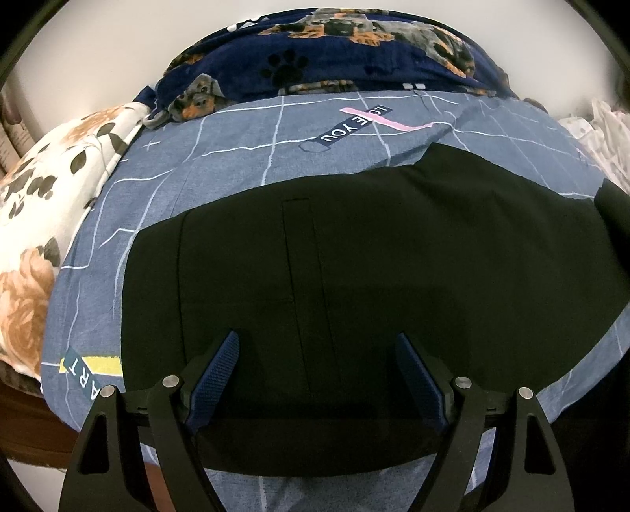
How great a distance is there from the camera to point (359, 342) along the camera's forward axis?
0.117 m

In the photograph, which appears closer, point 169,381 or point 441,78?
point 169,381

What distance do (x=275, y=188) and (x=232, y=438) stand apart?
0.149 m

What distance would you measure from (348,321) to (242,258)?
6.6cm

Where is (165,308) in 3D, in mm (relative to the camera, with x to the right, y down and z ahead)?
(-83, 23, 115)

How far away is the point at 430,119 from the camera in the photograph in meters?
0.267

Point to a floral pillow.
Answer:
[47,197]

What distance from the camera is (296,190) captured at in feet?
0.491

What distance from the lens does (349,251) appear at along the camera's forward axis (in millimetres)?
137

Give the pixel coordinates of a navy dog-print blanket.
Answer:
(335, 51)

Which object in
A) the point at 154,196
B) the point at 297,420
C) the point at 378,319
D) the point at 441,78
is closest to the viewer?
the point at 297,420

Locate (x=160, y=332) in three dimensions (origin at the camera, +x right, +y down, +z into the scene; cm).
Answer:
(-8.4, 3.6, 10.9)

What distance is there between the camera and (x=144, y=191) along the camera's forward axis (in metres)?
0.234

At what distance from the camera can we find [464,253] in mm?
144

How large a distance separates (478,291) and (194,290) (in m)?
0.174

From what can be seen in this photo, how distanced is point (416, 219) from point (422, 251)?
0.081 feet

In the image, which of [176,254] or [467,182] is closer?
[176,254]

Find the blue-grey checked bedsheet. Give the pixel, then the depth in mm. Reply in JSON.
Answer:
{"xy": [236, 158], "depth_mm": 246}

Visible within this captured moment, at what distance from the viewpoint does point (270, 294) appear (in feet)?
0.405

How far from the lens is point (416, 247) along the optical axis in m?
0.143
